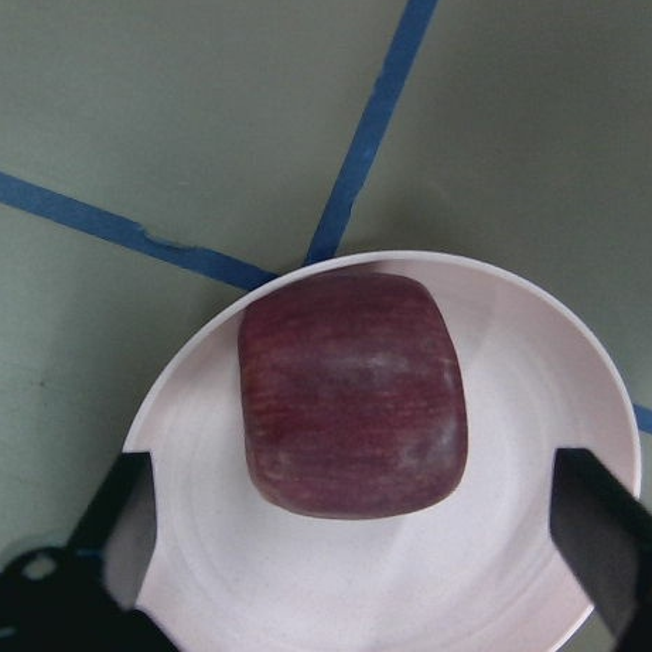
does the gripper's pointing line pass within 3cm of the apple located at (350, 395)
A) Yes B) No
A)

